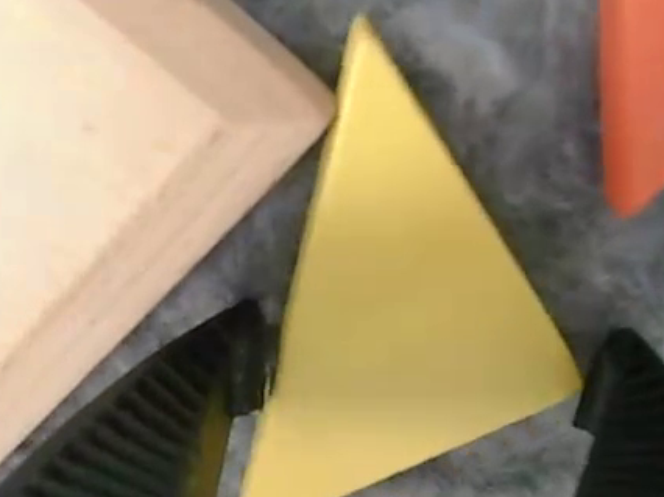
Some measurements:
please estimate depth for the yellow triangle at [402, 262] 105 millimetres
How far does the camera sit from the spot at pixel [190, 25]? 86 millimetres
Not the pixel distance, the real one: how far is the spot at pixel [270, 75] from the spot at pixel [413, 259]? 34 millimetres
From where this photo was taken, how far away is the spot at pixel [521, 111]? 100 millimetres
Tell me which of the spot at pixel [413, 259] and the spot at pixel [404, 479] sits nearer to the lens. The spot at pixel [413, 259]
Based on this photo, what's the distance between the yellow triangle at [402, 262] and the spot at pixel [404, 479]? 53 millimetres
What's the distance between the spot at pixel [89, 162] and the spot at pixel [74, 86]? 12 millimetres
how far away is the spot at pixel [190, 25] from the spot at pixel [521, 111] 47 millimetres
